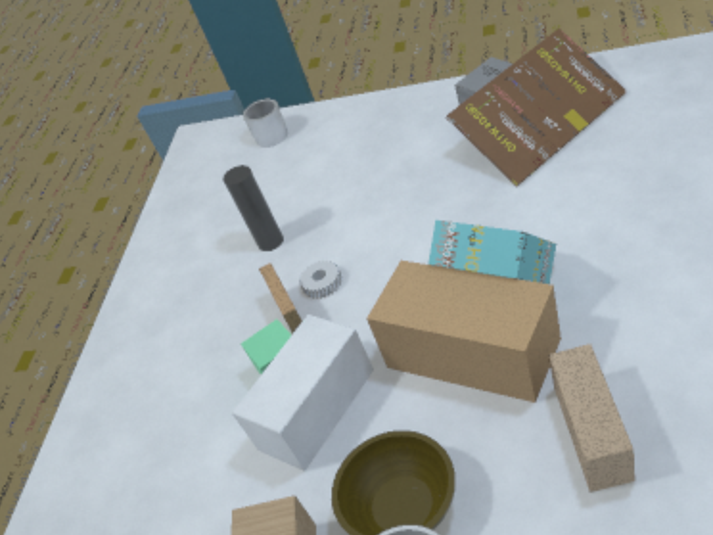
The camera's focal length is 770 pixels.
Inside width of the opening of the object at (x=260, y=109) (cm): 3.2 centimetres
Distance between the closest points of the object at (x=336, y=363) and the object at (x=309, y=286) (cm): 6.3 centimetres
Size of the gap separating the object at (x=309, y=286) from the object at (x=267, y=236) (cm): 5.6 centimetres
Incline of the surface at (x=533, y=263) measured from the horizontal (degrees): 90°
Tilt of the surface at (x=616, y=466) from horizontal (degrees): 90°
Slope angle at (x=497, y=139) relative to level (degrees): 31°
